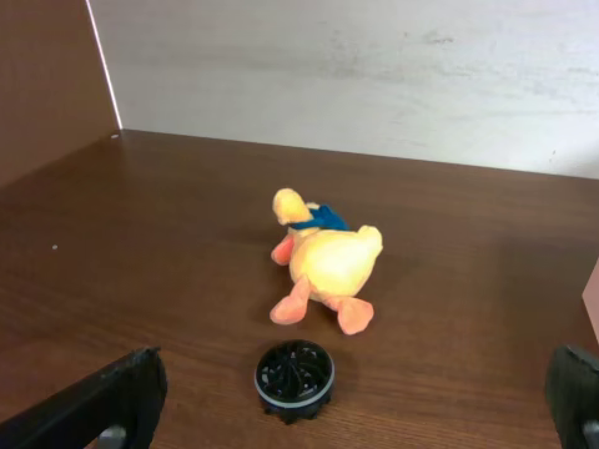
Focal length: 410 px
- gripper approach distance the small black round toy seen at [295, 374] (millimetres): 120
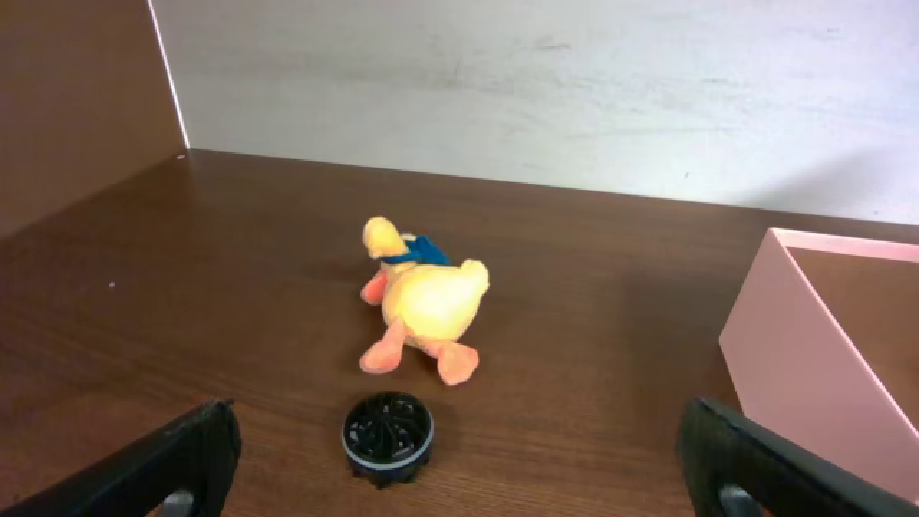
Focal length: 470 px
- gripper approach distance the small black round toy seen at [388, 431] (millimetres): 120
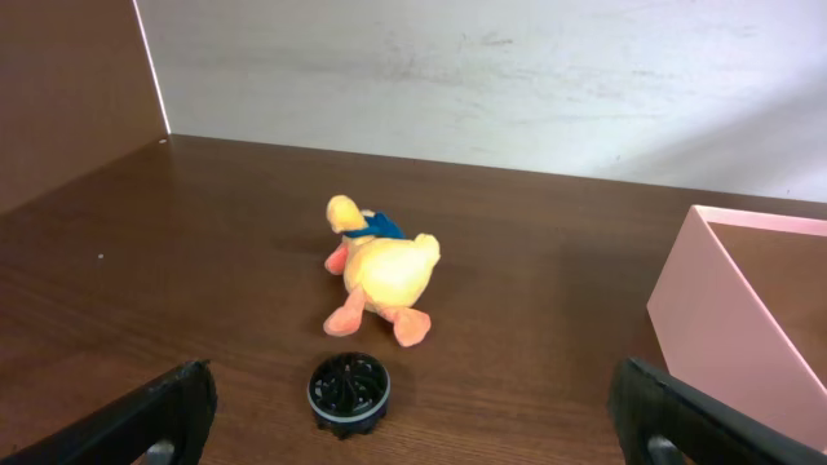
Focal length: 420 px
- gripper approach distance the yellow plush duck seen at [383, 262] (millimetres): 209
